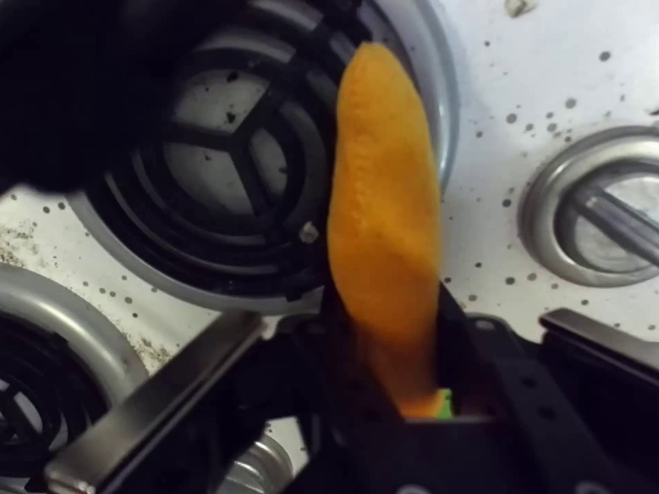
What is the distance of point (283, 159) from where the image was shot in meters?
0.169

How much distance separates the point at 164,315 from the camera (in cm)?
20.7

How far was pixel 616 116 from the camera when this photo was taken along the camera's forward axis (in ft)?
0.505

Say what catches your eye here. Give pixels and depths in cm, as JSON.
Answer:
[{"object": "burner", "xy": [239, 140], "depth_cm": 16.3}]

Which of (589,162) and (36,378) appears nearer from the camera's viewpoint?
(589,162)

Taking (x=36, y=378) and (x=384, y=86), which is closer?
(x=384, y=86)

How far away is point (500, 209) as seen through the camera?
17.0 centimetres

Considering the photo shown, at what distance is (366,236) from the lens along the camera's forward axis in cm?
12.7

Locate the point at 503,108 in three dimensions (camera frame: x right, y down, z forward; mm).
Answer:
(53, -42, 156)

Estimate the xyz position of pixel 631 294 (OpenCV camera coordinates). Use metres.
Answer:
(0.103, 0.016, 0.179)

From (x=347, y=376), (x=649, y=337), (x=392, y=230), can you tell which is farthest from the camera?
(x=649, y=337)

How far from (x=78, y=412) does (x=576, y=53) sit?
9.25 inches

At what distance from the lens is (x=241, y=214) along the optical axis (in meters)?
0.180

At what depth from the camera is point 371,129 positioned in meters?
0.122

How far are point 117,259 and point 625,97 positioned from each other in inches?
6.97

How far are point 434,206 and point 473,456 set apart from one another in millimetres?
66

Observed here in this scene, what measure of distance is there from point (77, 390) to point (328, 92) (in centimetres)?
16.7

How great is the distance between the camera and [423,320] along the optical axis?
5.32 inches
